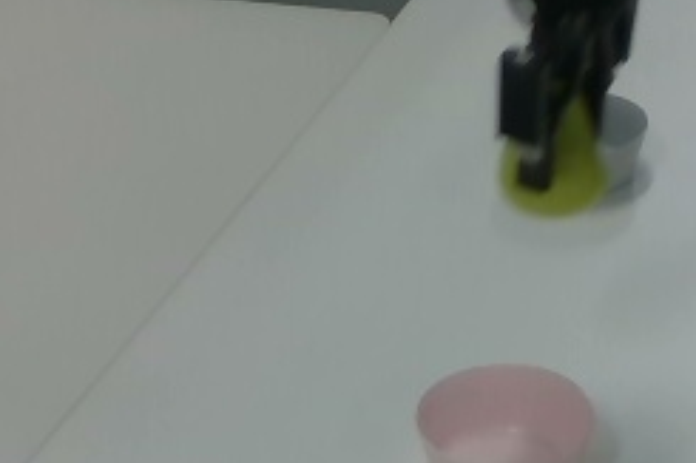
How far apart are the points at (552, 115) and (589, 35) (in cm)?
5.1
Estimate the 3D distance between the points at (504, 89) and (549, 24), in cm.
4.5
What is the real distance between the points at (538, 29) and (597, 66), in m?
0.083
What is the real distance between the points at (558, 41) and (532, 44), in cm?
1.6
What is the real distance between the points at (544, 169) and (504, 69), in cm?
8.2
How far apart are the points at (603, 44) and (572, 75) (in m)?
0.045
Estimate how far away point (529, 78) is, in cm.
99.6
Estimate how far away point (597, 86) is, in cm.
109.8
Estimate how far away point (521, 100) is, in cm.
100.9
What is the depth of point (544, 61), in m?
0.990
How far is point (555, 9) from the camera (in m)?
0.998
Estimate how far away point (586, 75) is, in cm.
109.9
